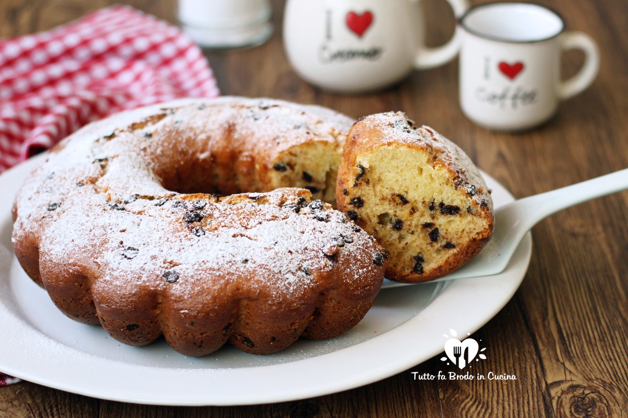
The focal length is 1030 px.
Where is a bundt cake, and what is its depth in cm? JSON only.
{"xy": [193, 238], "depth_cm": 57.9}
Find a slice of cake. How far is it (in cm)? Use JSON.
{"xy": [414, 196], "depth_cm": 61.8}
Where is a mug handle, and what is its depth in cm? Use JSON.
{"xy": [586, 67], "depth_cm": 87.6}
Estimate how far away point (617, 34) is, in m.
1.048
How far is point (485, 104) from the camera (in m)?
0.868
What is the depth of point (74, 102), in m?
0.870
